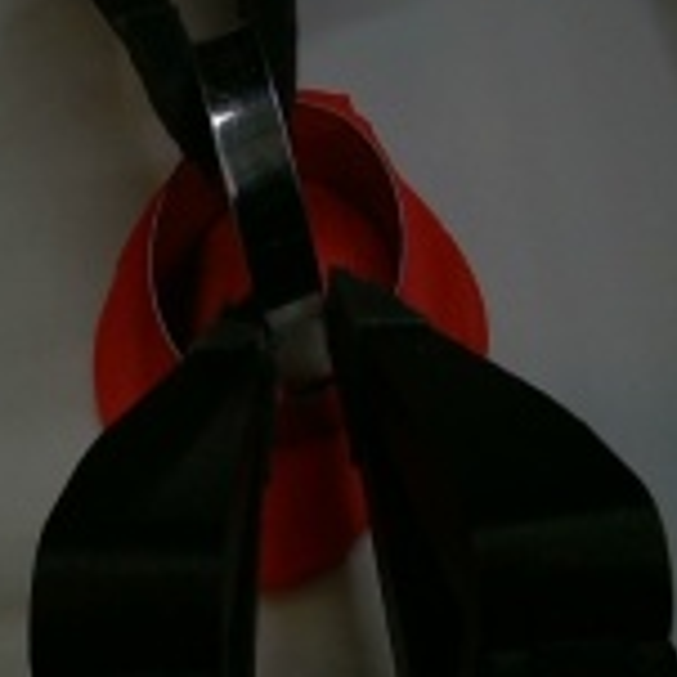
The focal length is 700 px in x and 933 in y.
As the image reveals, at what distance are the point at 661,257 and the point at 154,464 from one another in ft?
0.499

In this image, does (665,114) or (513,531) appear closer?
(513,531)

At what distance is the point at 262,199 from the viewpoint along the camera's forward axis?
5.06 inches

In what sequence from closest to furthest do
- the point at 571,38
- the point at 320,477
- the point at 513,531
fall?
the point at 513,531
the point at 320,477
the point at 571,38

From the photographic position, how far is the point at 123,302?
0.181m

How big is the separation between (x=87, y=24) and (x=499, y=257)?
0.143 m

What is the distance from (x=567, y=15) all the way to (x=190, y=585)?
0.186m

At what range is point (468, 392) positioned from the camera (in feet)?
0.329

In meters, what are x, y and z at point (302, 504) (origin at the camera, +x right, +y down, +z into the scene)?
(-0.009, 0.029, 0.171)

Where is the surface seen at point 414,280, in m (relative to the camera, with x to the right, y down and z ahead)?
(0.018, -0.011, 0.175)

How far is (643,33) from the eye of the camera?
208mm

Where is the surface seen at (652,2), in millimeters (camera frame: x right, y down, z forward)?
(93, -75, 211)

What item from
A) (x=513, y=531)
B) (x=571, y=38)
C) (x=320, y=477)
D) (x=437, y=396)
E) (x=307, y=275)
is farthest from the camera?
(x=571, y=38)

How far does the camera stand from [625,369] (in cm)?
18.3

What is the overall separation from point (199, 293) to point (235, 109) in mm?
69

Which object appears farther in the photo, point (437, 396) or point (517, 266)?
point (517, 266)

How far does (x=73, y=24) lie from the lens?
0.221 meters

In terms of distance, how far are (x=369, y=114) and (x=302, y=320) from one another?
0.086 metres

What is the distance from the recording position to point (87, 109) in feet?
0.694

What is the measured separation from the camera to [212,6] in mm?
220

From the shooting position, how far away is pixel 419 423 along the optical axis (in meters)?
0.093

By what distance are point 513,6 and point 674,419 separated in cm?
10.0
